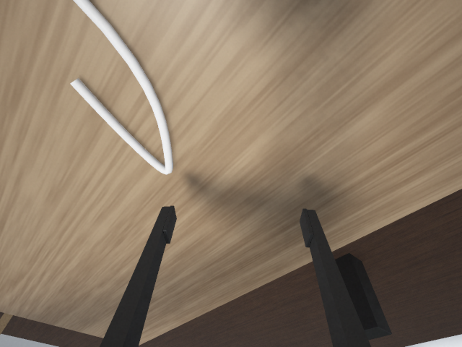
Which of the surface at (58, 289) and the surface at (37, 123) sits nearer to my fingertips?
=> The surface at (37, 123).
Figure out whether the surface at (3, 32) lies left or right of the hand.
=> Left.
